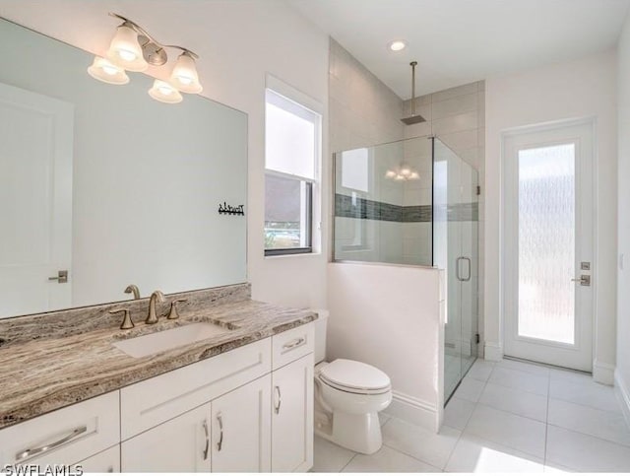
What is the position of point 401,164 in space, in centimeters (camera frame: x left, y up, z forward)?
(-72, 62, 267)

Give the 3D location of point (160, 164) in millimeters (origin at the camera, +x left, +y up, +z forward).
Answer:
(766, 367, 1581)

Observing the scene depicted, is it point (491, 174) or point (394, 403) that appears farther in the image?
point (491, 174)

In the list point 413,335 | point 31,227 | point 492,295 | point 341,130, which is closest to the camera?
point 31,227

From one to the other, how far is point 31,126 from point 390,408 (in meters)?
2.51

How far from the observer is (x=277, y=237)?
2244 millimetres

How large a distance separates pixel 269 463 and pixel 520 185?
3296 mm

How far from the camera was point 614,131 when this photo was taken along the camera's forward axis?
105 inches

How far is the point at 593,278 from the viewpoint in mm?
2871

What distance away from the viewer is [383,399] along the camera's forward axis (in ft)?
5.85

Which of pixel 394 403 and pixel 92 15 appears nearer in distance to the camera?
pixel 92 15

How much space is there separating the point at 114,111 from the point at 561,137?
11.9ft

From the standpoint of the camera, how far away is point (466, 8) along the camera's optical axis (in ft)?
7.34

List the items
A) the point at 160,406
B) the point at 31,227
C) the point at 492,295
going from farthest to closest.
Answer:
the point at 492,295 → the point at 31,227 → the point at 160,406

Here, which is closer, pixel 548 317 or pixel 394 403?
pixel 394 403

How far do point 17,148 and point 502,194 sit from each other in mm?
3631

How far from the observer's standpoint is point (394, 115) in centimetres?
358

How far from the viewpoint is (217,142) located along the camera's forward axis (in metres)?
1.81

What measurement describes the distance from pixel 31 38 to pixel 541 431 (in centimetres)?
332

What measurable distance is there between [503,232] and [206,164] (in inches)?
117

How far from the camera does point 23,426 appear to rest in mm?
730

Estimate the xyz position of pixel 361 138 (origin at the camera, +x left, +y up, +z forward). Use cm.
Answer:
(-44, 94, 301)

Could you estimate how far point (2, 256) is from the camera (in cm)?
112
